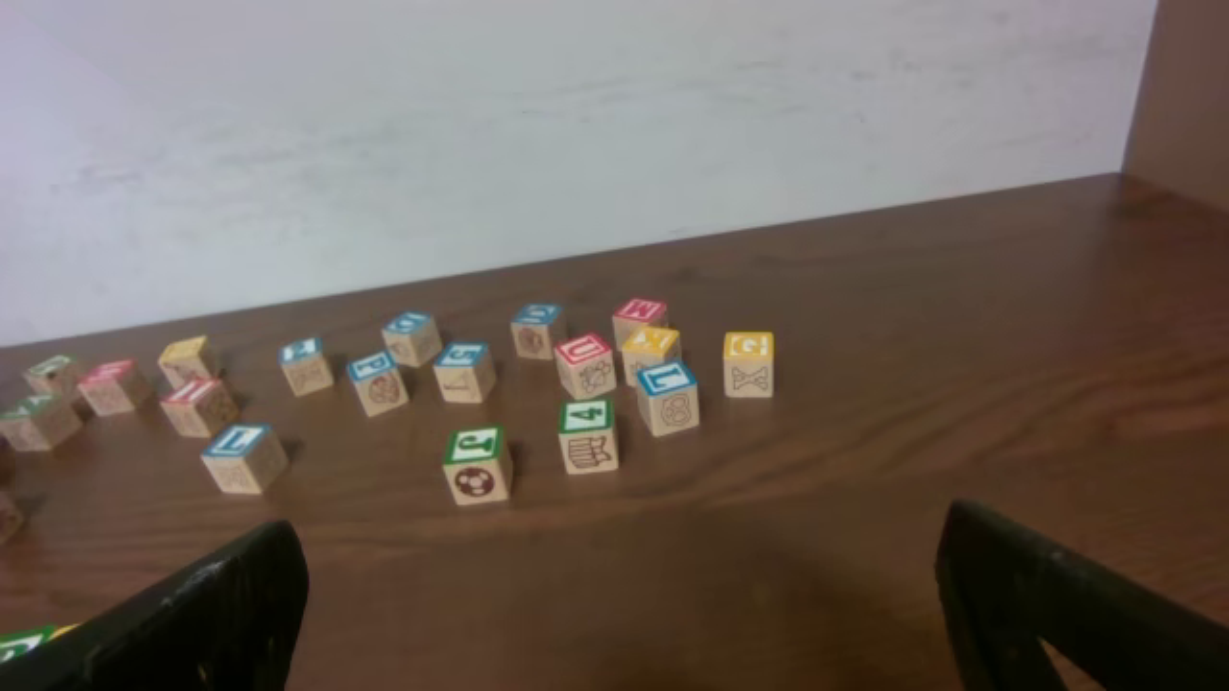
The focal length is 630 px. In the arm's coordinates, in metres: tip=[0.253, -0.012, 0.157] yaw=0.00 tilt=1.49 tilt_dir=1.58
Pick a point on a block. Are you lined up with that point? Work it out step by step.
Block: at (244, 453)
Going straight down, the gripper lands: below the image
Error right in the image ≈ -0.235 m
Error up in the image ≈ 0.218 m
Image right, in the arm's axes = (cos(yaw), sin(yaw)) = (cos(0.00), sin(0.00)) = (1.000, 0.000)
Image up, in the arm's axes = (-sin(yaw), cos(yaw)) = (0.000, 1.000)
Move = error right * image right + error up * image up = -0.235 * (1.000, 0.000) + 0.218 * (0.000, 1.000) = (-0.235, 0.218) m
New position = tip + move = (0.253, -0.012) + (-0.235, 0.218) = (0.018, 0.206) m
Length of the move = sqrt((-0.235)^2 + 0.218^2) = 0.321 m
Lined up (within 0.02 m)? 0.321 >= 0.02, so no
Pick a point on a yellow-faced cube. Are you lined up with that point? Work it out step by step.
Yellow-faced cube: at (749, 344)
Going straight down, the gripper lands: below the image
Error right in the image ≈ 0.069 m
Error up in the image ≈ 0.277 m
Image right, in the arm's axes = (cos(yaw), sin(yaw)) = (cos(0.00), sin(0.00)) = (1.000, 0.000)
Image up, in the arm's axes = (-sin(yaw), cos(yaw)) = (0.000, 1.000)
Move = error right * image right + error up * image up = 0.069 * (1.000, 0.000) + 0.277 * (0.000, 1.000) = (0.069, 0.277) m
New position = tip + move = (0.253, -0.012) + (0.069, 0.277) = (0.322, 0.265) m
Length of the move = sqrt(0.069^2 + 0.277^2) = 0.285 m
Lined up (within 0.02 m)? 0.285 >= 0.02, so no
